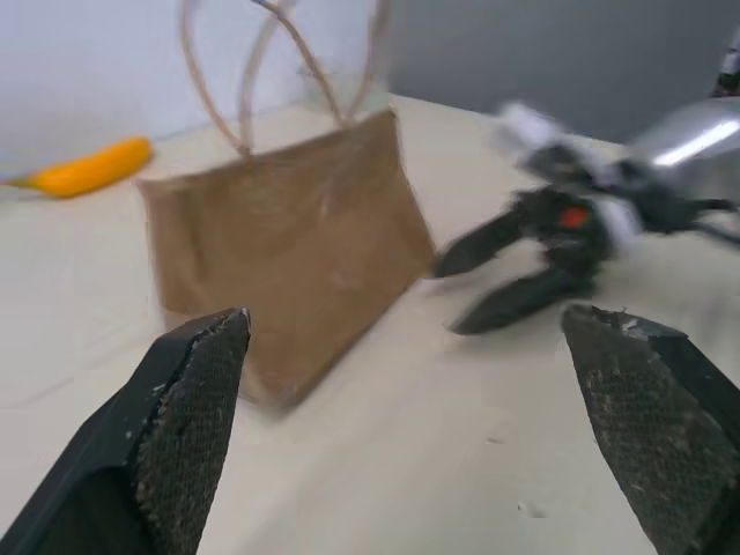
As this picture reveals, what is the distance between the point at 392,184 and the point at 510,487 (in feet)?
0.748

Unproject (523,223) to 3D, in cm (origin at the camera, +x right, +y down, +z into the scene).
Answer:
(10.2, -3.9, 30.8)

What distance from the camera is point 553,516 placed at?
20.8 cm

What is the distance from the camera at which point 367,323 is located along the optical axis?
320mm

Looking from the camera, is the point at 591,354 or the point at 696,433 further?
the point at 591,354

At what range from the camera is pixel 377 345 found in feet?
1.008

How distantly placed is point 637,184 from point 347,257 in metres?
0.187

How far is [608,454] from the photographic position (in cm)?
8.4

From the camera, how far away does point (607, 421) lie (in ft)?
0.273

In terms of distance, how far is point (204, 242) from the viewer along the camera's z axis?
25.0 centimetres

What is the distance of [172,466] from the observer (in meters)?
0.064

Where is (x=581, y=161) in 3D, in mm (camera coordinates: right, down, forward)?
(127, -74, 277)

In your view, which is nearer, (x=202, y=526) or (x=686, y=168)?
(x=202, y=526)

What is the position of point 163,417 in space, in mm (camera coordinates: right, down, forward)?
(-28, 18, 62)

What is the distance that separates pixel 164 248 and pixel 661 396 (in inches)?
9.32

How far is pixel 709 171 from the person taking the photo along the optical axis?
0.893 feet

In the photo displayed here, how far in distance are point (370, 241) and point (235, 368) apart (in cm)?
25.1

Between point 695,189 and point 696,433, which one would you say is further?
point 695,189

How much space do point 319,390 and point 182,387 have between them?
217 millimetres

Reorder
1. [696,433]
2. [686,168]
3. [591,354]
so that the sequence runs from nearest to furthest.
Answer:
[696,433] → [591,354] → [686,168]

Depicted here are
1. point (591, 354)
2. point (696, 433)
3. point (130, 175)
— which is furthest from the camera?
point (130, 175)

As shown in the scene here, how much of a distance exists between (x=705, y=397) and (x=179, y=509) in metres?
0.075

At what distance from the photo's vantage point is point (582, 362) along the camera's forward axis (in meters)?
0.093
